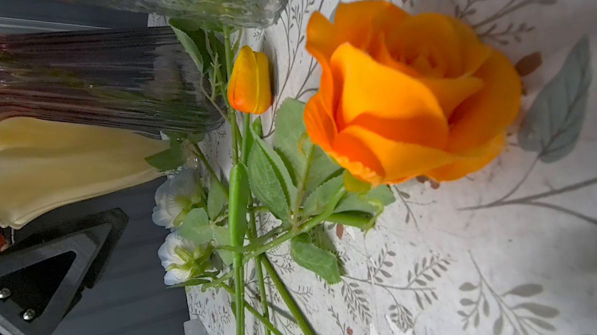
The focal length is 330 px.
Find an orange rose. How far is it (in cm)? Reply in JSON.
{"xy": [413, 108], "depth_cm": 9.0}
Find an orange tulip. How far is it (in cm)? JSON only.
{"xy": [248, 88], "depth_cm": 24.0}
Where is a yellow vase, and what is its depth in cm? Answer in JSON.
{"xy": [46, 164], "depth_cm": 39.5}
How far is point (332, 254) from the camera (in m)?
0.212
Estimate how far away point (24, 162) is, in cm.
38.0
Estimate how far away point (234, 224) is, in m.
0.267
